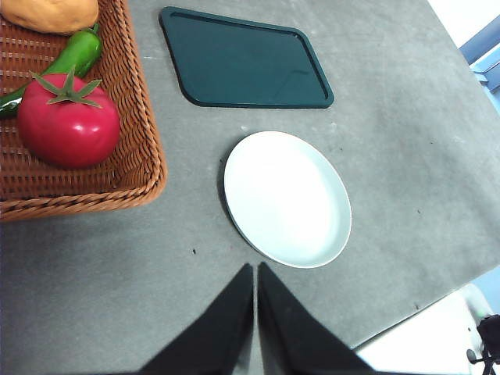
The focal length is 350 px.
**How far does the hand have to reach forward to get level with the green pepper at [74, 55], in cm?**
Approx. 27.1 cm.

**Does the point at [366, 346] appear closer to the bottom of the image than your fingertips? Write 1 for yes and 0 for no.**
1.

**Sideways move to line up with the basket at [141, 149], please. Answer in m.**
Left: 0.107 m.

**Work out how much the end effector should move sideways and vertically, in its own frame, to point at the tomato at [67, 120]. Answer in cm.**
Left: 14.8 cm, up: 2.3 cm.

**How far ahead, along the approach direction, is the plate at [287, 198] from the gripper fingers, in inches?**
Approx. 12.4 in.

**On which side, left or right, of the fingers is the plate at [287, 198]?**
Right.

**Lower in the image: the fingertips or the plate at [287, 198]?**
The fingertips.

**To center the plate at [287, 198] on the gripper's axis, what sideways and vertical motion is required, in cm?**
Right: 3.9 cm, down: 10.0 cm.

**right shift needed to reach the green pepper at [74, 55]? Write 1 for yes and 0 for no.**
0

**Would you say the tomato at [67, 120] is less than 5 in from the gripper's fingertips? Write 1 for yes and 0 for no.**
0

